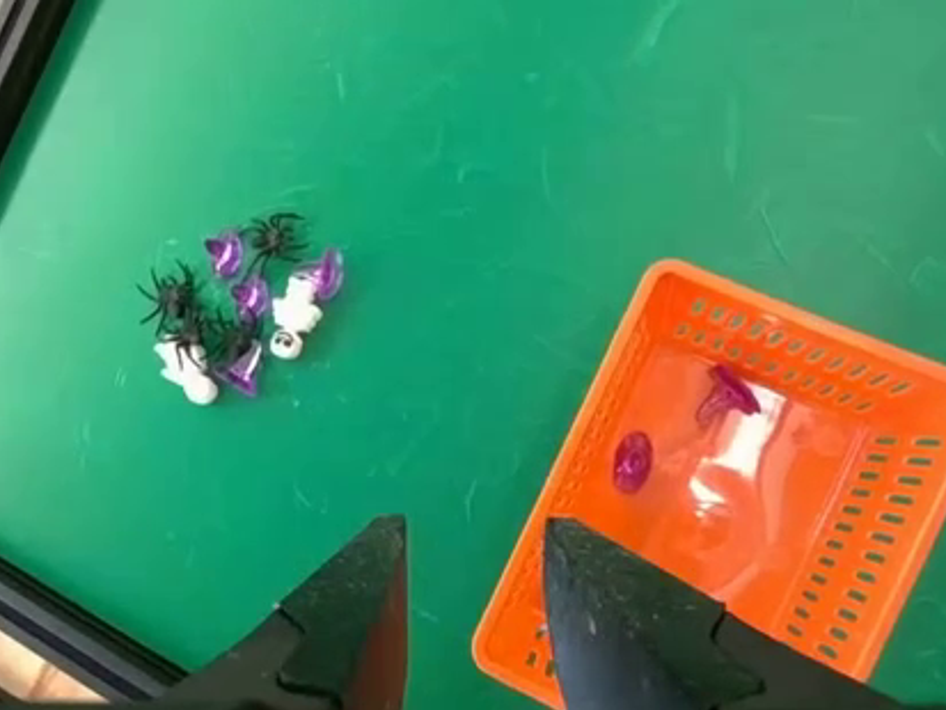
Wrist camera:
For a robot that picked up the black spider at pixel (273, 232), which way would it carry it to reach the small purple trinket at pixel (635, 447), left or right in the frame? -> Right
Given the orange tray at pixel (786, 516), is the black spider down or up from it in the picture? -> Up
which way would the orange tray at pixel (786, 516) have to go, left or right, to be in the middle of the frame horizontally? -> Left
Will the fingertips go beyond the black spider if the gripper is pushed forward 4.2 inches? -> No
Quick check: if the gripper pushes 5 inches straight ahead, do the fingertips stop short of the small purple trinket? -> Yes
